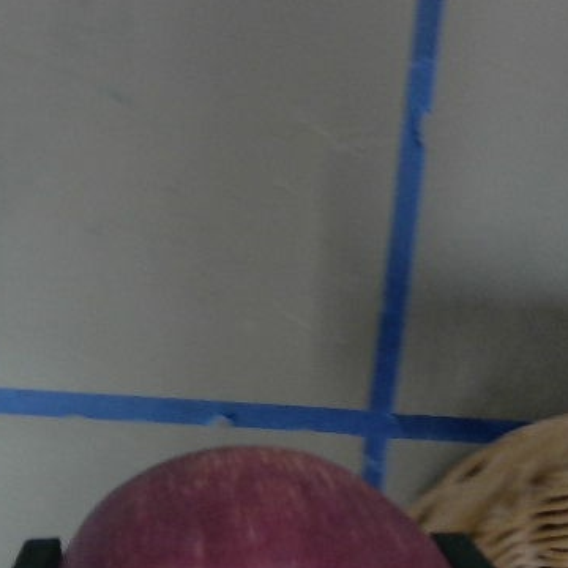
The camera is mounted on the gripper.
> What lateral correction lines the TCP up with the red apple? Answer in a sentence.
Taken left-right from the claw, the red apple is located 0.4cm to the left.
> Please tell me the depth of the red apple as seen from the camera. Answer in a sentence.
The z-distance from the camera to the red apple is 13.3cm.
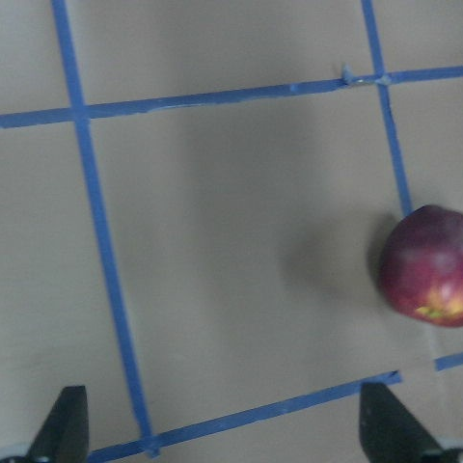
> What lateral correction lines the TCP up with the dark purple apple? Answer in a sentence.
Taken left-right from the claw, the dark purple apple is located 16.2cm to the right.
> Please tell me the depth of the dark purple apple as seen from the camera. Answer in a sentence.
The z-distance from the camera to the dark purple apple is 31.5cm.
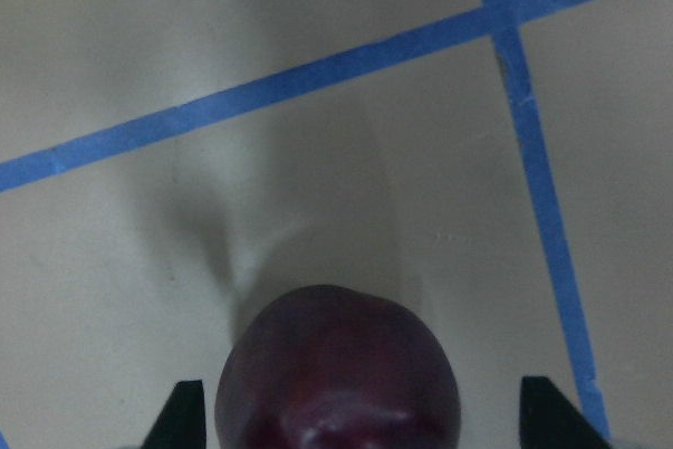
> What lateral correction lines the TCP up with the dark purple apple? Answer in a sentence.
Taken left-right from the claw, the dark purple apple is located 0.8cm to the left.
> Please tell me the depth of the dark purple apple as seen from the camera. Answer in a sentence.
The z-distance from the camera to the dark purple apple is 14.0cm.
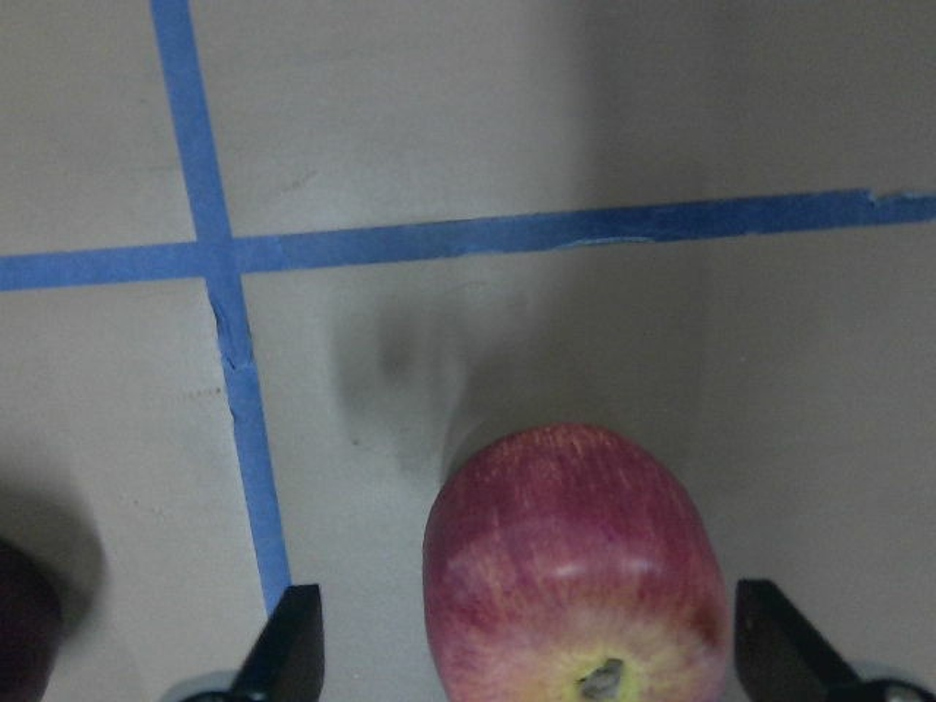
> What lateral correction lines the TCP up with the red apple at 574,585? Answer in a sentence.
Taken left-right from the claw, the red apple at 574,585 is located 0.9cm to the right.
> Please tell me the depth of the red apple at 574,585 as seen from the camera. Answer in a sentence.
The z-distance from the camera to the red apple at 574,585 is 14.1cm.
